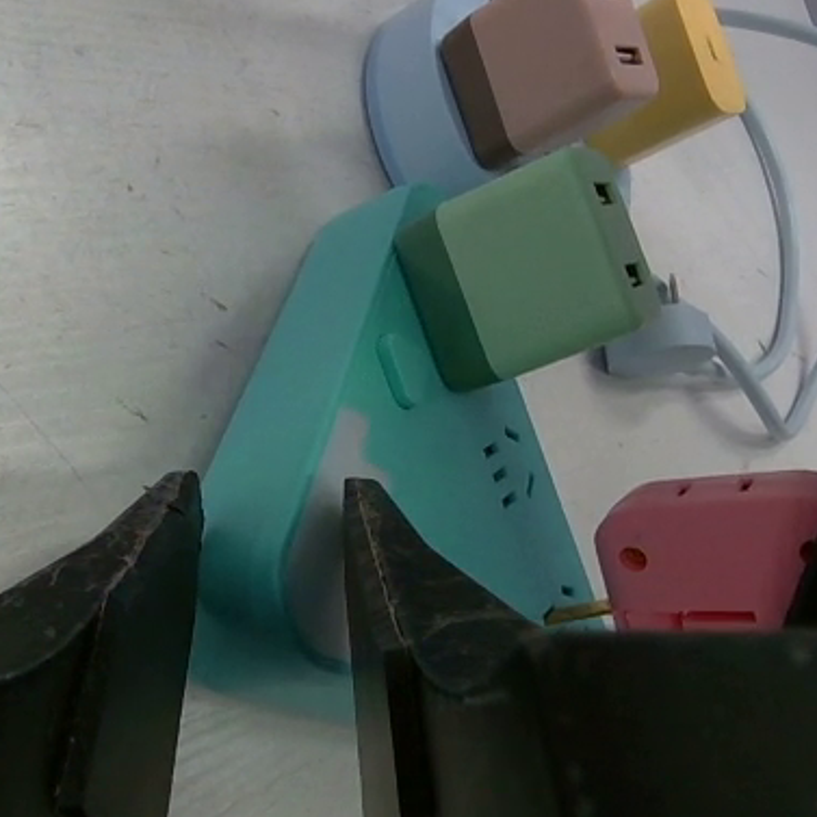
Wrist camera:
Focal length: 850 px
Q1. The green adapter — how wide is it in reality? Answer in a sentence.
A1. A gripper closing on the green adapter needs an opening of about 4.7 cm.

Q2. Which is farther from the spot the photo was taken from, the teal power strip or the yellow plug at pixel (701,81)? Answer in a sentence.
A2. Between the teal power strip and the yellow plug at pixel (701,81), the one lying at greater depth is the yellow plug.

